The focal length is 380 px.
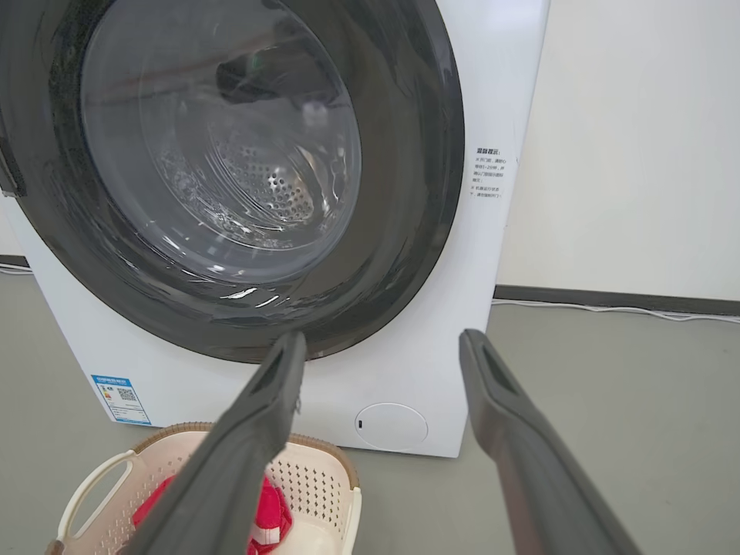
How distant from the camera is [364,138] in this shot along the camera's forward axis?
0.343m

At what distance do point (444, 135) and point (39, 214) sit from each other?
45.1 centimetres

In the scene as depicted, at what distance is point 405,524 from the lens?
0.512 metres

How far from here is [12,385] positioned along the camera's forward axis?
29.82 inches

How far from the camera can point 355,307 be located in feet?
1.381

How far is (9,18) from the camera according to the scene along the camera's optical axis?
0.334 meters

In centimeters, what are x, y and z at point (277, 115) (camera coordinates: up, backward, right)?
(17.0, -39.9, -9.7)

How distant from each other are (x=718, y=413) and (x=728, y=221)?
391 mm

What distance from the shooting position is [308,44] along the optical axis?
343 mm

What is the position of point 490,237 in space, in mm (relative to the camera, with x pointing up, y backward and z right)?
(40, -390, 125)

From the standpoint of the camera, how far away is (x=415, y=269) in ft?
1.247

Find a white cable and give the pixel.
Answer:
[662, 315]

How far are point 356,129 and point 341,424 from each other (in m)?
0.410

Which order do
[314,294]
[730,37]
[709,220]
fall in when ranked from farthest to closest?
[709,220] > [730,37] > [314,294]

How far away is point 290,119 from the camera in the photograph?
0.398 meters

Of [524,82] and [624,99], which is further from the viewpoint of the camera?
[624,99]

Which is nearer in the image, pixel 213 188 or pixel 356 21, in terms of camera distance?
pixel 356 21

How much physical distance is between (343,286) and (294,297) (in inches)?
2.55
